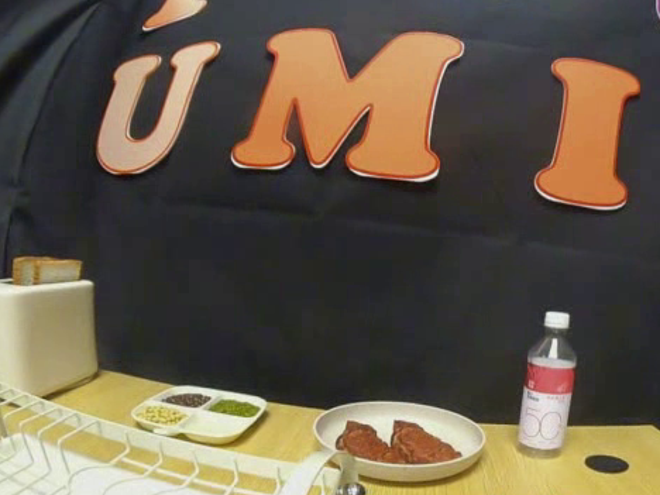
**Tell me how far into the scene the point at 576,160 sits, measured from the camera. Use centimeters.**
approximately 62.2 centimeters

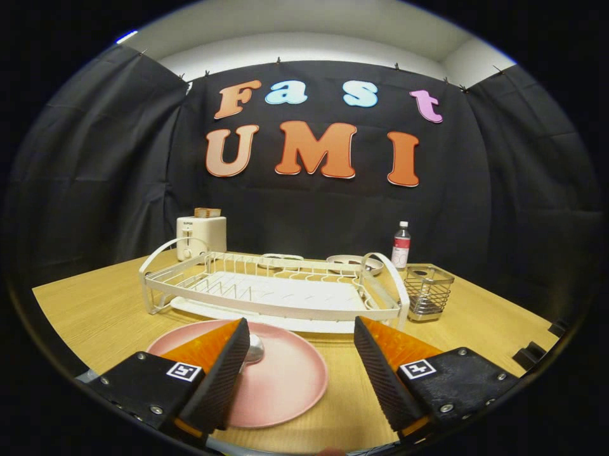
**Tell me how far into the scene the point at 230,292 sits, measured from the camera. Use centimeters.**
approximately 38.1 centimeters

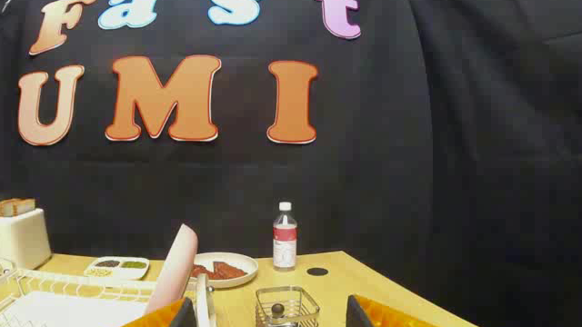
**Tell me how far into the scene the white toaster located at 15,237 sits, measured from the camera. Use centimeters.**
approximately 41.4 centimeters

